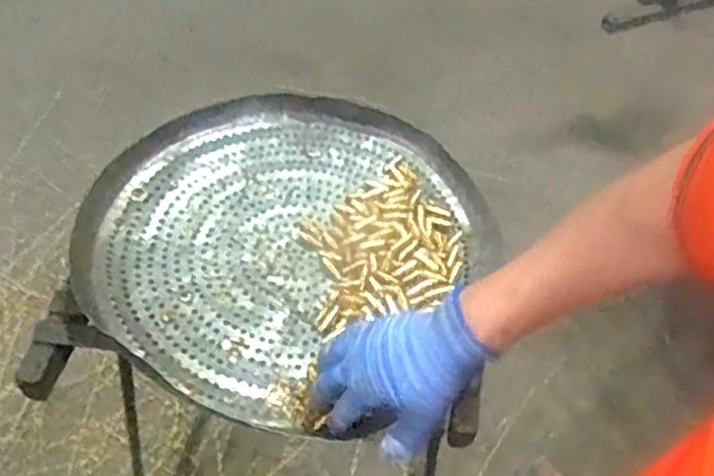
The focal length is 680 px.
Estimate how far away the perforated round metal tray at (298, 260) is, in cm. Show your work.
Edges: (160, 381), (431, 135)
Physical size ≈ 36.2 cm
Apparent size = √((431 − 160)² + (381 − 135)²) = 366 px
Distance = focal length × physical size ÷ apparent size = 680 × 36.2 ÷ 366 = 67.3 cm
